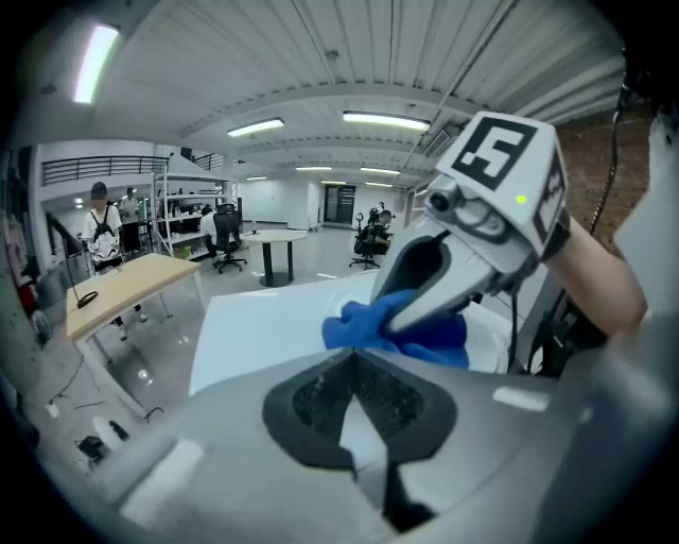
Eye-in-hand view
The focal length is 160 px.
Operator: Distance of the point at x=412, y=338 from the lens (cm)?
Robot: 11.7 cm
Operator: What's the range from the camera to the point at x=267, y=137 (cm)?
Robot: 286.4 cm
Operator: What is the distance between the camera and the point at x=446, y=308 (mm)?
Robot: 97 mm
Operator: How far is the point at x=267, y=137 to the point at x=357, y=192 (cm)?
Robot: 309.3 cm
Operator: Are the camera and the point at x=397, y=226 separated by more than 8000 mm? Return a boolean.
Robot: False
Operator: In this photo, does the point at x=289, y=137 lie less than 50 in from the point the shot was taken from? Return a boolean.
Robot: False
